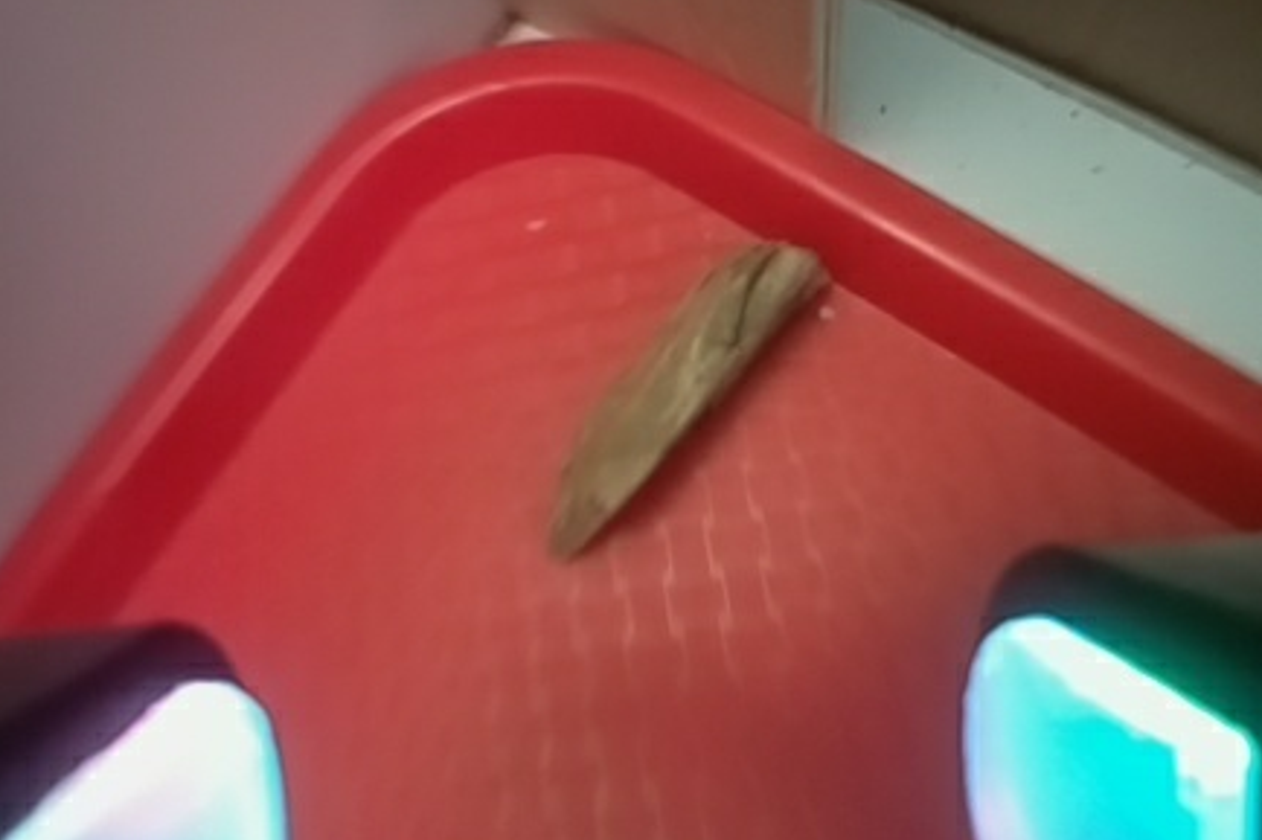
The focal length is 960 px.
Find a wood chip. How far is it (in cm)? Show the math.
Position in the image: (757, 286)
Edges: (552, 522), (792, 249)
Apparent size = sqrt((792 - 552)^2 + (522 - 249)^2) = 363 px
Actual size ≈ 6.0 cm
Depth = focal length * actual size / apparent size = 960 * 6.0 / 363 = 15.9 cm
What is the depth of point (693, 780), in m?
0.15
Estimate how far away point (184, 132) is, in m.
0.16
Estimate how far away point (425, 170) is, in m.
0.18
